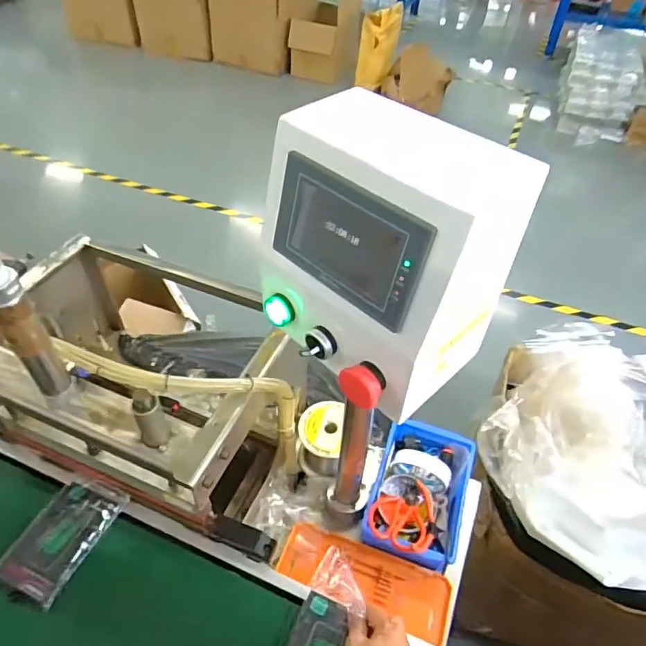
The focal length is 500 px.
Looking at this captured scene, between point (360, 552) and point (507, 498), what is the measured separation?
1.168 feet

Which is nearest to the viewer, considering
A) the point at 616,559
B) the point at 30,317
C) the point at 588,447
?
the point at 30,317

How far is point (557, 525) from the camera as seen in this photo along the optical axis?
962 mm

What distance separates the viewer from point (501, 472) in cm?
97.3

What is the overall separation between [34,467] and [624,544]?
967 mm

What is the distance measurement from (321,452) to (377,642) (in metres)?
0.280

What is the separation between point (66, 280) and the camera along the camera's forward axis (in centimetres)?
75.5

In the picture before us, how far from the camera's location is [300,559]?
71.5 cm

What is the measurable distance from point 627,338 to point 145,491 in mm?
1833

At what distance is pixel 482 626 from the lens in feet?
3.713

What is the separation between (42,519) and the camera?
0.651 metres

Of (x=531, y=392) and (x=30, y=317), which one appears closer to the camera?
(x=30, y=317)

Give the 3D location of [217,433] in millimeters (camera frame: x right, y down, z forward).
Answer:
(-116, 122, 555)

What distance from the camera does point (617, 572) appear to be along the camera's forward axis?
0.861 metres

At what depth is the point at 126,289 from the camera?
172.5cm

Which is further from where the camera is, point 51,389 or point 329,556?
point 329,556

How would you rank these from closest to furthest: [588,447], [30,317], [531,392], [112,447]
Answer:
[30,317] → [112,447] → [588,447] → [531,392]

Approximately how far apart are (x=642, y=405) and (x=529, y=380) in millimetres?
217

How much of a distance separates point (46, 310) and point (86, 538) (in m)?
0.325

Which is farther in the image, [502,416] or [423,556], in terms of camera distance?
[502,416]

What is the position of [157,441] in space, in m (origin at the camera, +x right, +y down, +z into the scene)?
(-0.176, 0.126, 0.536)

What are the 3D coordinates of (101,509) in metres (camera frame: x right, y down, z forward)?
(-0.292, 0.246, 0.664)

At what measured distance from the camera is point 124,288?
171.6 cm
